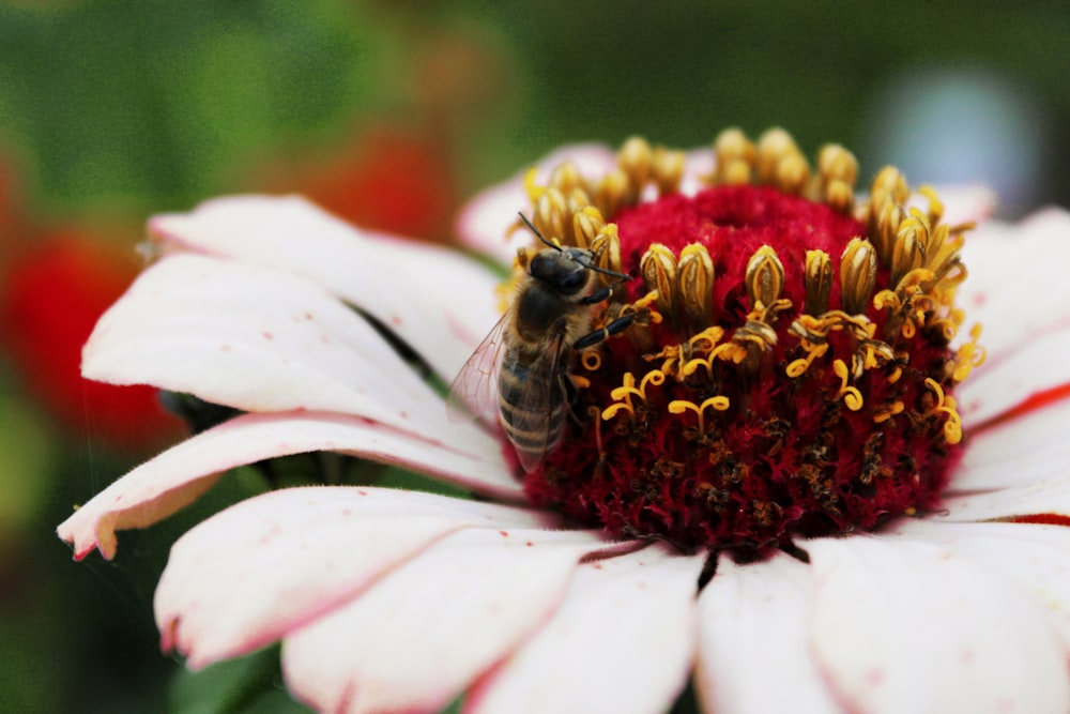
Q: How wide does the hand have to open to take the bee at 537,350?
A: 0.5 cm
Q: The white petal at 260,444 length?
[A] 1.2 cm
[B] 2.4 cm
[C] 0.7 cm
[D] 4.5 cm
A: B
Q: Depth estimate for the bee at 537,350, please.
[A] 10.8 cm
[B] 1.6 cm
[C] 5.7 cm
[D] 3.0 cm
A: A
